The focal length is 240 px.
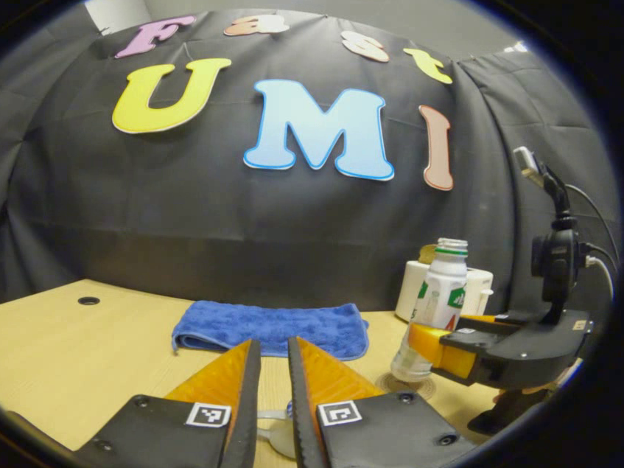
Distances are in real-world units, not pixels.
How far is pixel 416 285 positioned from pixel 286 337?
377 millimetres

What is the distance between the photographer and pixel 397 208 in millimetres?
672

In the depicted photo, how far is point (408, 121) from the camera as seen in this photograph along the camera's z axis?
0.68 meters

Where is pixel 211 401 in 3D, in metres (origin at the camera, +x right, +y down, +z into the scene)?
(-0.035, 0.073, 0.063)

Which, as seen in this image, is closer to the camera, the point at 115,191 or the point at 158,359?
the point at 158,359

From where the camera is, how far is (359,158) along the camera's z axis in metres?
0.64

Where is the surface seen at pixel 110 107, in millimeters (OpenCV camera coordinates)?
(-600, -467, 429)

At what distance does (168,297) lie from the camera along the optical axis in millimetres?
561

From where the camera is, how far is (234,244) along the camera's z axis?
0.58 metres

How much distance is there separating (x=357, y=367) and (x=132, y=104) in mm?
950

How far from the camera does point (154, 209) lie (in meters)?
0.53

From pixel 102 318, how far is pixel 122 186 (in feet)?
1.36

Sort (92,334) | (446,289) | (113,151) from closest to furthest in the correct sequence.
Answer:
(446,289), (92,334), (113,151)

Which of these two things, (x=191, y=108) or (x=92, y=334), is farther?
(x=191, y=108)

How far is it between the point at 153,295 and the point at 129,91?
75.0 cm

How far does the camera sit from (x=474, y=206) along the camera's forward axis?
749 millimetres

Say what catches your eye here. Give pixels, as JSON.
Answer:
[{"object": "spoon", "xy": [276, 432]}]

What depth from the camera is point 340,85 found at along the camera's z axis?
63.7cm
